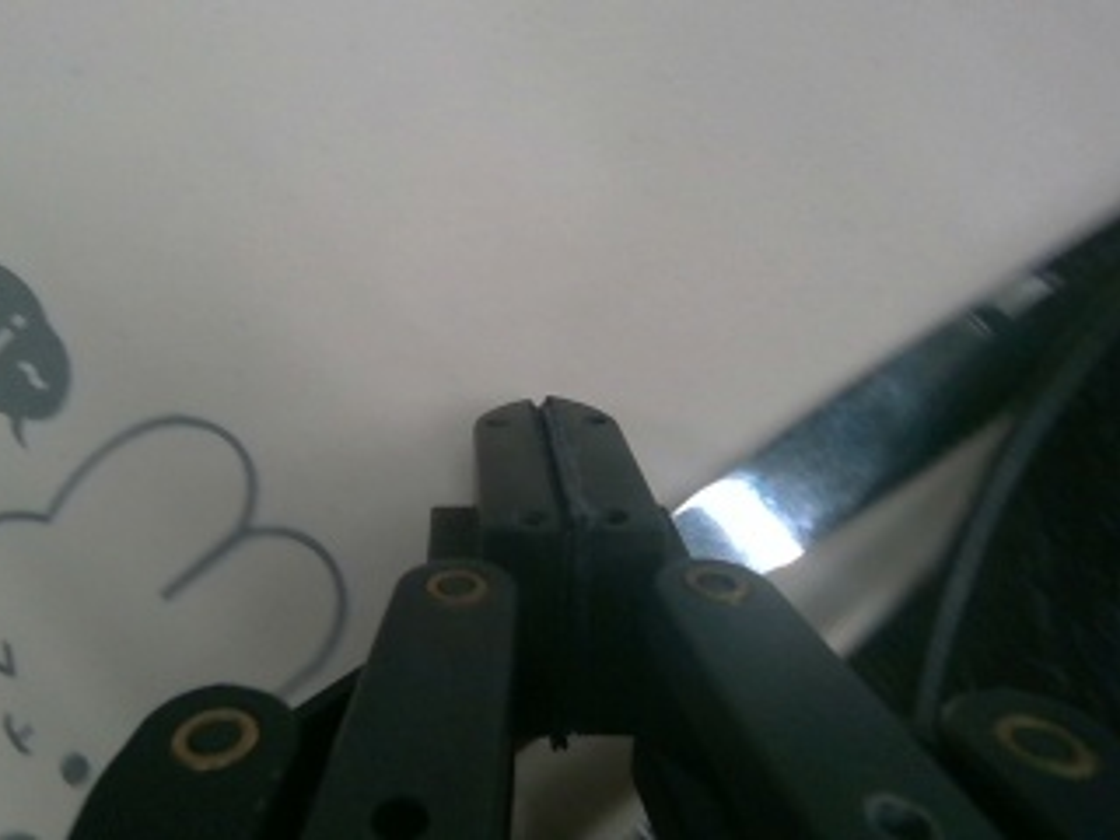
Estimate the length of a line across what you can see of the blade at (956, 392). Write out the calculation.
Actual span ~ 1.5 cm
Endpoints: (921, 342), (980, 425)
Span in pixels = sqrt((980 - 921)**2 + (425 - 342)**2) = 102 px
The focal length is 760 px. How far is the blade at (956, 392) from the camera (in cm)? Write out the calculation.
Depth = focal length * actual span / span in pixels = 760 * 1.5 / 102 = 11.2 cm
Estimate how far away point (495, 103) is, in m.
0.125
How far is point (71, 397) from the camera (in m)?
0.122
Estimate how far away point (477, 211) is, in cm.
12.2
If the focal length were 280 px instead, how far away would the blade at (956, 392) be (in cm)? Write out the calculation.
Depth = focal length * actual span / span in pixels = 280 * 1.5 / 102 = 4.1 cm
